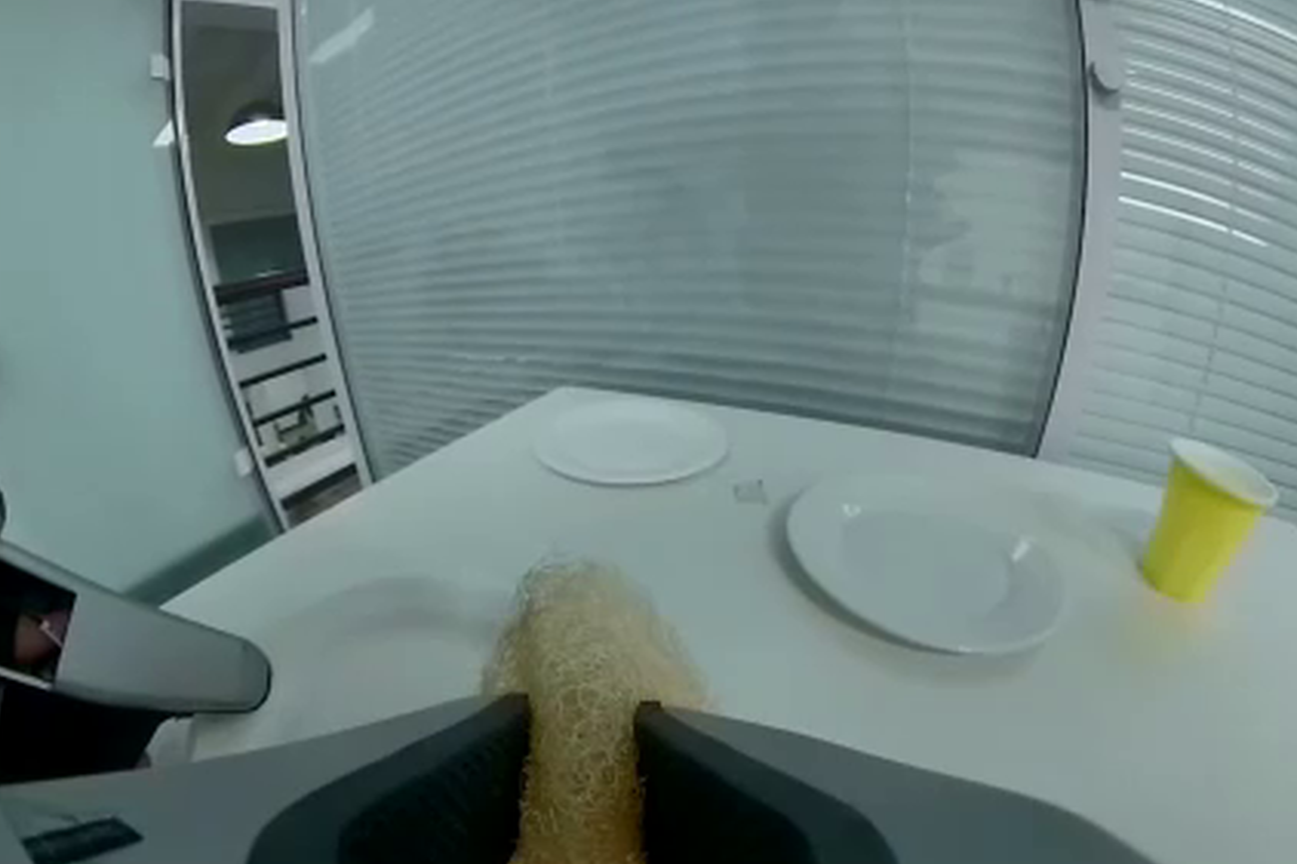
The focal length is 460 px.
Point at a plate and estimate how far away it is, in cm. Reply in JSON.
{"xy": [600, 444], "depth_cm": 37.1}
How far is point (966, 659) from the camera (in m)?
0.16
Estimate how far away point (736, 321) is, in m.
0.45
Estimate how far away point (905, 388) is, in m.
0.39
